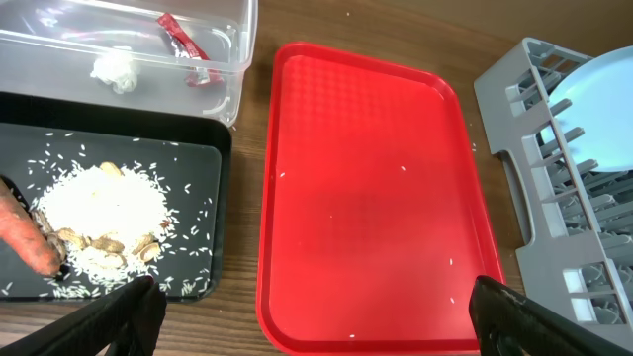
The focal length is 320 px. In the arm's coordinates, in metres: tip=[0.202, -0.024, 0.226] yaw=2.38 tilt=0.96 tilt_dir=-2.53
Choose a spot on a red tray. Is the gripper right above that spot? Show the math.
Red tray: pixel (377, 245)
Spot straight below the gripper: (246, 328)
Offset right in the image: about 0.141 m
Offset up in the image: about 0.091 m
Image right, in the arm's axes = (cos(yaw), sin(yaw)) = (cos(2.38), sin(2.38)) = (-0.724, 0.690)
Image up, in the arm's axes = (-sin(yaw), cos(yaw)) = (-0.690, -0.724)
Move = offset right * image right + offset up * image up = 0.141 * (-0.724, 0.690) + 0.091 * (-0.690, -0.724) = (-0.165, 0.031) m
Goal = tip + move = (0.202, -0.024) + (-0.165, 0.031) = (0.037, 0.007) m
Distance to move = sqrt((-0.165)^2 + 0.031^2) = 0.168 m
Lined up (within 0.02 m)? 0.168 >= 0.02, so no
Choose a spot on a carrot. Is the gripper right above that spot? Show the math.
Carrot: pixel (21, 235)
Spot straight below the gripper: (246, 328)
Offset right in the image: about -0.192 m
Offset up in the image: about 0.064 m
Image right, in the arm's axes = (cos(yaw), sin(yaw)) = (cos(2.38), sin(2.38)) = (-0.724, 0.690)
Image up, in the arm's axes = (-sin(yaw), cos(yaw)) = (-0.690, -0.724)
Move = offset right * image right + offset up * image up = -0.192 * (-0.724, 0.690) + 0.064 * (-0.690, -0.724) = (0.095, -0.179) m
Goal = tip + move = (0.202, -0.024) + (0.095, -0.179) = (0.297, -0.203) m
Distance to move = sqrt(0.095^2 + (-0.179)^2) = 0.203 m
Lined up (within 0.02 m)? 0.203 >= 0.02, so no
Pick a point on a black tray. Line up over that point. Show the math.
Black tray: pixel (104, 127)
Spot straight below the gripper: (246, 328)
Offset right in the image: about -0.168 m
Offset up in the image: about 0.186 m
Image right, in the arm's axes = (cos(yaw), sin(yaw)) = (cos(2.38), sin(2.38)) = (-0.724, 0.690)
Image up, in the arm's axes = (-sin(yaw), cos(yaw)) = (-0.690, -0.724)
Move = offset right * image right + offset up * image up = -0.168 * (-0.724, 0.690) + 0.186 * (-0.690, -0.724) = (-0.007, -0.251) m
Goal = tip + move = (0.202, -0.024) + (-0.007, -0.251) = (0.195, -0.275) m
Distance to move = sqrt((-0.007)^2 + (-0.251)^2) = 0.251 m
Already lined up (within 0.02 m)? 0.251 >= 0.02, so no
